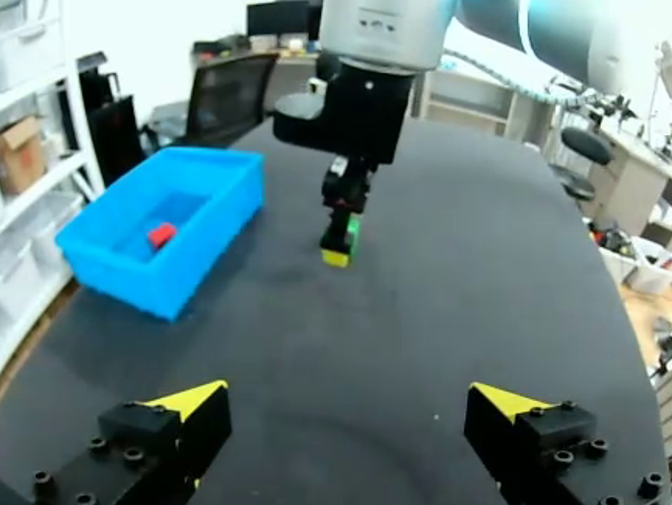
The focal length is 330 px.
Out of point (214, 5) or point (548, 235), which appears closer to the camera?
point (548, 235)

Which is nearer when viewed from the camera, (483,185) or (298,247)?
(298,247)

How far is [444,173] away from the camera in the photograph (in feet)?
1.838

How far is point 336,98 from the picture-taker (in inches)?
9.12

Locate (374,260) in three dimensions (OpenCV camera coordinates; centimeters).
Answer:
(4.3, 0.8, 36.0)

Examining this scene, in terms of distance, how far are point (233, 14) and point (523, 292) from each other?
3.177 m

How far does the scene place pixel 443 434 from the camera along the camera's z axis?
0.684 ft

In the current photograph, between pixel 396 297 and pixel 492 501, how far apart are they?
0.209 meters

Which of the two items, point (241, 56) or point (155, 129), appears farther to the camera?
point (155, 129)

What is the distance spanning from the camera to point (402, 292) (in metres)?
0.324

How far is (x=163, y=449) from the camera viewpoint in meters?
0.060

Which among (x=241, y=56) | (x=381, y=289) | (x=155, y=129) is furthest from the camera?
(x=155, y=129)

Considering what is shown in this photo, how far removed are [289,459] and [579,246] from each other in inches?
19.73

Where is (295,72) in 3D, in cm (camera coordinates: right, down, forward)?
(-35.7, -155.2, 250.7)

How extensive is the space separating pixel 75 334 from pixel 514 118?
309.7cm

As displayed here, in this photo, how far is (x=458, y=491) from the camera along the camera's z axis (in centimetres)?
17.1

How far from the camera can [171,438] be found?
6.5cm

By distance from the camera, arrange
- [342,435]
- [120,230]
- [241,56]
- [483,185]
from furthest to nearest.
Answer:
[241,56], [483,185], [120,230], [342,435]

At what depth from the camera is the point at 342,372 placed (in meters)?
0.250

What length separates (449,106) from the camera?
7.970 ft

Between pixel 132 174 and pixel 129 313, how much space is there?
0.191 metres

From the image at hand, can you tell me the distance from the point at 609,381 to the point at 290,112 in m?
0.406

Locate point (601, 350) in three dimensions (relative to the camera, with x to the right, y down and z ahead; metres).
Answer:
(0.293, 0.105, 0.262)
